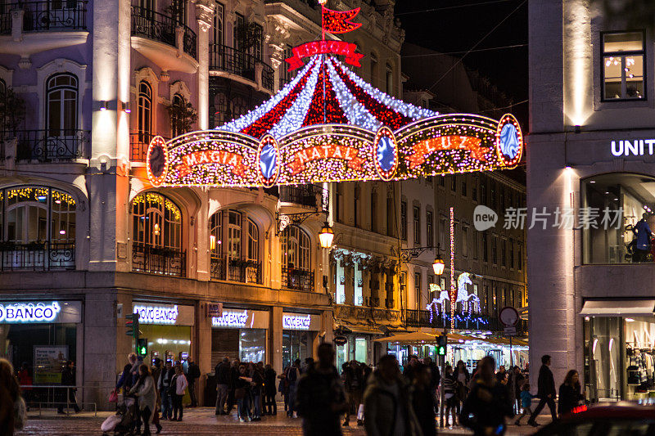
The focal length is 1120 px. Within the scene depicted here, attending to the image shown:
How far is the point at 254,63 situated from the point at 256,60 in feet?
0.86

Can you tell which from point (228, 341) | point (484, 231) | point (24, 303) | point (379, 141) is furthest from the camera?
point (484, 231)

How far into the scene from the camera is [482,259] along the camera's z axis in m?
70.2

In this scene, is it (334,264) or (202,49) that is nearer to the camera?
(202,49)

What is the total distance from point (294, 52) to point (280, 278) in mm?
16490

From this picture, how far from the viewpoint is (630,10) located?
7395 millimetres

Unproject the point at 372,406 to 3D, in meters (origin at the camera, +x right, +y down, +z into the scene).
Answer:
(0.48, 2.01, 11.88)

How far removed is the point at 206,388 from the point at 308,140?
13391 mm

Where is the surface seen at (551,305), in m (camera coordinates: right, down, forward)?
(5.47, 2.14, 27.31)

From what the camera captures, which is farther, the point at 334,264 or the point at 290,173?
the point at 334,264

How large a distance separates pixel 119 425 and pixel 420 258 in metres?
40.1

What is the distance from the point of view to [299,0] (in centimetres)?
4719

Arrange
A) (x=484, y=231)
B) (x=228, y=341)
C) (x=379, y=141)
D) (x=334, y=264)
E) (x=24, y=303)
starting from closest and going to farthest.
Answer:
(x=379, y=141)
(x=24, y=303)
(x=228, y=341)
(x=334, y=264)
(x=484, y=231)

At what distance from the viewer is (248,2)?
42.8 metres

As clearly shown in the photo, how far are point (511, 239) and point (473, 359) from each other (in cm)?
1294

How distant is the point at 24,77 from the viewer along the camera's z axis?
35.5 metres

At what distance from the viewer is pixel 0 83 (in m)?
35.8

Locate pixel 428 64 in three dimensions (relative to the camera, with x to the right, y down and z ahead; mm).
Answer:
(6112, -9305, 67625)

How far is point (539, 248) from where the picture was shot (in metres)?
27.5

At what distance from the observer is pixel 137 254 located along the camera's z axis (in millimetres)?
35469

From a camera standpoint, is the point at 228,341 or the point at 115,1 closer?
the point at 115,1

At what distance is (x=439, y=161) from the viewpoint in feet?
89.7

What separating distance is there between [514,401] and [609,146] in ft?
34.5
